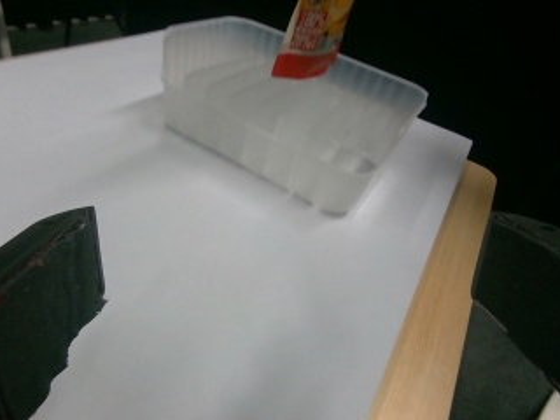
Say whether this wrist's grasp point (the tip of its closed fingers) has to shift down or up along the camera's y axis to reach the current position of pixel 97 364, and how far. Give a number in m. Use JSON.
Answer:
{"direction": "down", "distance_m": 0.075}

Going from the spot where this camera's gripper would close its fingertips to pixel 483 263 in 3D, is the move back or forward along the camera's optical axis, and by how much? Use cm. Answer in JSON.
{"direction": "back", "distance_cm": 2.7}

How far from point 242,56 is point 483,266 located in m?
0.42

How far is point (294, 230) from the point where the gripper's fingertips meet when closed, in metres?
0.20

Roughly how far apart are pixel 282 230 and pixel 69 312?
0.24 meters

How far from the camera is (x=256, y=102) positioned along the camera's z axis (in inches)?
13.39

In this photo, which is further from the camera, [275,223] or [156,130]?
[156,130]

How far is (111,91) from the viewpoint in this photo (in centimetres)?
41.9

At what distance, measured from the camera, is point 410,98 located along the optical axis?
383mm

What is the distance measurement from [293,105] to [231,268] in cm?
17.7

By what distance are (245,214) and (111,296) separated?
0.13 m

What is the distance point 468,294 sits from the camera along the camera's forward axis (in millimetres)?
336

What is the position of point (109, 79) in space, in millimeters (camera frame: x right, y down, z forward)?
(-204, -156, 440)

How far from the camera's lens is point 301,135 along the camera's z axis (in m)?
0.33

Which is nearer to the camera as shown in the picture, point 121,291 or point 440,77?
point 121,291

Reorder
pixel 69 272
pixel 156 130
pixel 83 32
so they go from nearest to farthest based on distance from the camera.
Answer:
pixel 69 272 → pixel 156 130 → pixel 83 32

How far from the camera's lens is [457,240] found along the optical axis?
392 mm

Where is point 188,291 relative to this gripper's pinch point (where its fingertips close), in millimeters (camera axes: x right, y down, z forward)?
(-61, 45, 130)

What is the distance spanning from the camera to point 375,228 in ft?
1.12

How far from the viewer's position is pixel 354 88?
1.343ft

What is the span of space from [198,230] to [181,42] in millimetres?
201

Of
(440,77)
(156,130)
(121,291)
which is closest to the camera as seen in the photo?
(121,291)

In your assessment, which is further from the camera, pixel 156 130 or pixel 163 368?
pixel 156 130

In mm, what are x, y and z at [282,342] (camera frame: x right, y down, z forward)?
(1, 81, 233)

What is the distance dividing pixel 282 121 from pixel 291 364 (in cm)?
20.0

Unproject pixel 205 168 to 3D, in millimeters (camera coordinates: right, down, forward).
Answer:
(-70, -38, 351)

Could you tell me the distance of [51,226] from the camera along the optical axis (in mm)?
74
